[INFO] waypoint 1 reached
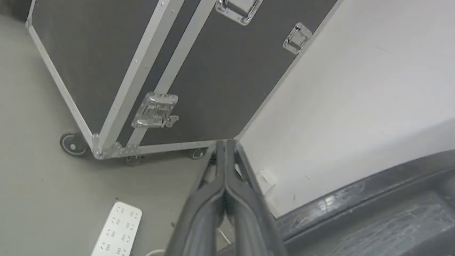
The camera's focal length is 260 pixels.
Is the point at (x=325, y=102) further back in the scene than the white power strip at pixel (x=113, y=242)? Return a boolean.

True

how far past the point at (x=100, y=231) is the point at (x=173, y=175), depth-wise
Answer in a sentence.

With the point at (x=100, y=231) set to zero depth, the point at (x=173, y=175) sits at 376 mm.

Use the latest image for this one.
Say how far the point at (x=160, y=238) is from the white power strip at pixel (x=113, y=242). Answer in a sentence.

The distance from the point at (x=160, y=238) to the white power strip at pixel (x=113, y=242) is 168 mm.

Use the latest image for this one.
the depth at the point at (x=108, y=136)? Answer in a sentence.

Along the camera's viewing axis, the point at (x=108, y=136) is 747 mm out.

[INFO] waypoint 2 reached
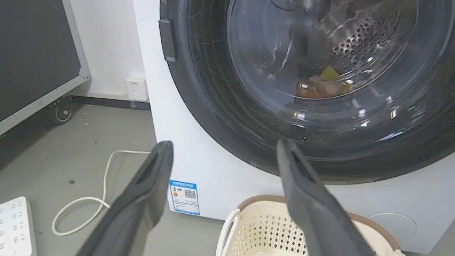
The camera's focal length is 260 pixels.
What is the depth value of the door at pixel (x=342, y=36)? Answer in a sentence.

From the viewpoint of this photo, the door at pixel (x=342, y=36) is 401 mm away.

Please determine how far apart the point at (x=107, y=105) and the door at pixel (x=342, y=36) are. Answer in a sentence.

The direct distance between the point at (x=107, y=105) and the door at pixel (x=342, y=36) works out to 1160 mm.

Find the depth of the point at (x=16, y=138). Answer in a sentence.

In camera coordinates, the point at (x=16, y=138) has a depth of 1052 mm.

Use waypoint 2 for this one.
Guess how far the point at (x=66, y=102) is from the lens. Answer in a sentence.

The distance between the lens and the point at (x=66, y=102) is 1142 mm.

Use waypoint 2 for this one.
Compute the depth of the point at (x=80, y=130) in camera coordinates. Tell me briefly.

The point at (x=80, y=130) sits 1088 mm from the camera.

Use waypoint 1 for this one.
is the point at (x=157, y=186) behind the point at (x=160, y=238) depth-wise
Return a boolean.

True

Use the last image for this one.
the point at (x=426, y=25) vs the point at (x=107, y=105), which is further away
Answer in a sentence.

Ranking the point at (x=426, y=25) and the point at (x=107, y=105) by depth, the farther comes out as the point at (x=107, y=105).

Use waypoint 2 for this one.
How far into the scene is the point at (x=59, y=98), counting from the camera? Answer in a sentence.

Measured from the camera, the point at (x=59, y=98) is 1098 mm away.

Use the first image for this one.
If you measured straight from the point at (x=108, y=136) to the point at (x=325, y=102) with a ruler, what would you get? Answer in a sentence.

Between the point at (x=108, y=136) and the point at (x=325, y=102), the distance is 796 mm.

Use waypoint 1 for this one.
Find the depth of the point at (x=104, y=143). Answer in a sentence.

The camera is separated from the point at (x=104, y=143) by 757 mm.

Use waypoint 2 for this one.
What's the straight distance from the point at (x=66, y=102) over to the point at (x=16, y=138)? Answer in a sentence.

Measured point to point, the point at (x=66, y=102) and the point at (x=16, y=138) are 242 mm apart.

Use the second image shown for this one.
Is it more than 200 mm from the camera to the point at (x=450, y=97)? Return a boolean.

True

